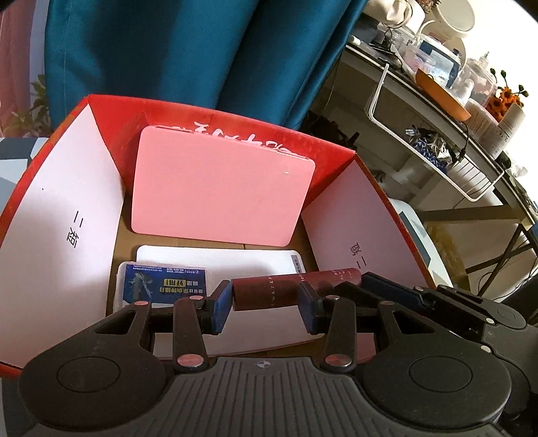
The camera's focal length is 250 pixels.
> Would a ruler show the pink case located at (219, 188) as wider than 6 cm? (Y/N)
Y
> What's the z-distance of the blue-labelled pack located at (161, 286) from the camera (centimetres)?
17.6 cm
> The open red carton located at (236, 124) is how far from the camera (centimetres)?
22.8 cm
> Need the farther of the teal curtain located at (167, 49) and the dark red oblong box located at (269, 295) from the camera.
the teal curtain
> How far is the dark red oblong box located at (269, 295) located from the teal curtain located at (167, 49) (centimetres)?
27.4 cm
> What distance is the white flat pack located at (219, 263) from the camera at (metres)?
0.248 m
